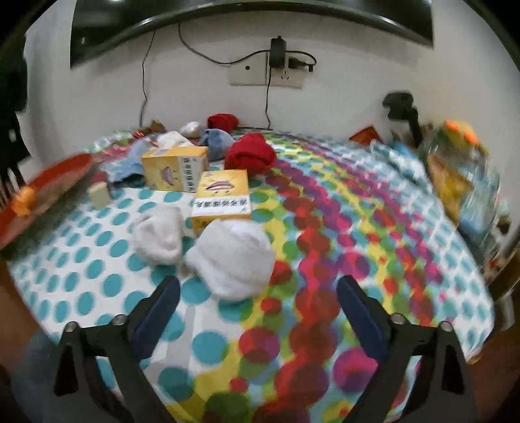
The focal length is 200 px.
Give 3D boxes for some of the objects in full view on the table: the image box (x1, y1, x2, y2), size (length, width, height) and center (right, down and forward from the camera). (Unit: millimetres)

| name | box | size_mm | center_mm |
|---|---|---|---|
| white sock | [185, 220, 276, 301] | [52, 42, 47] | [-19, 37, 129] |

